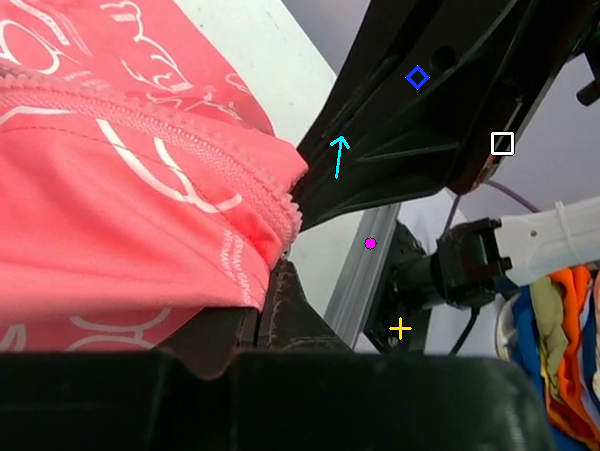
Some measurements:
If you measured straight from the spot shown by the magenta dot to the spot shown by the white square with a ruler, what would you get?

409 millimeters

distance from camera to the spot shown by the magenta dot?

593 millimeters

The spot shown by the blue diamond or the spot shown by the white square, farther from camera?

The spot shown by the white square

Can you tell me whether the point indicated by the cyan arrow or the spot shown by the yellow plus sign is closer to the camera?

The point indicated by the cyan arrow

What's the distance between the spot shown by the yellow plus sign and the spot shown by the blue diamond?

454 millimeters

